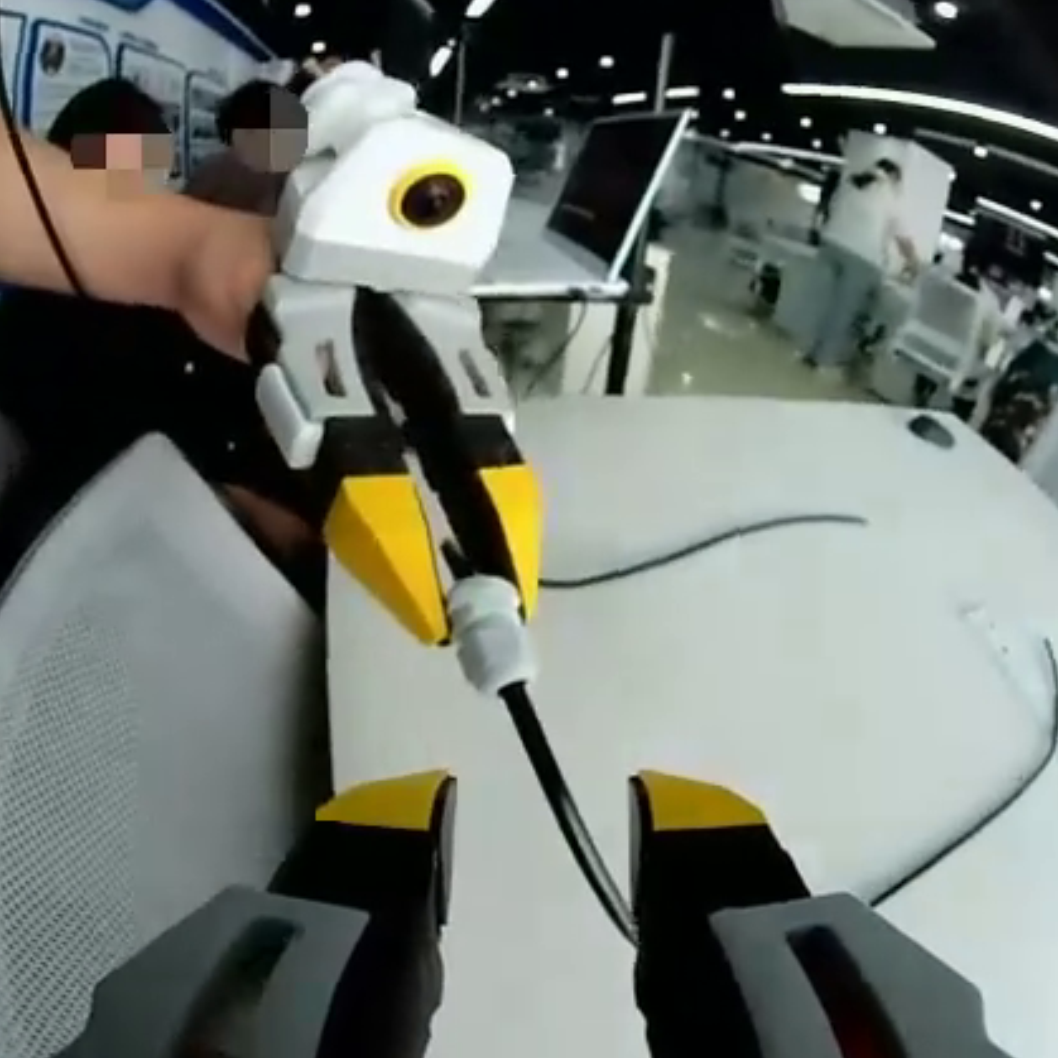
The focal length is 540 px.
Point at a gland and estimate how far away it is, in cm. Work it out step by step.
Position in the image: (478, 635)
Opposite edges: (453, 644), (523, 624)
Size in pixels = √((523 − 453)² + (644 − 624)²) = 73 px
Actual size ≈ 1.7 cm
Distance from the camera = focal length × actual size ÷ size in pixels = 540 × 1.7 ÷ 73 = 12.6 cm
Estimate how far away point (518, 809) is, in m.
0.265
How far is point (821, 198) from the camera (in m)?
3.372
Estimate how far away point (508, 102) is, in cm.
341.8
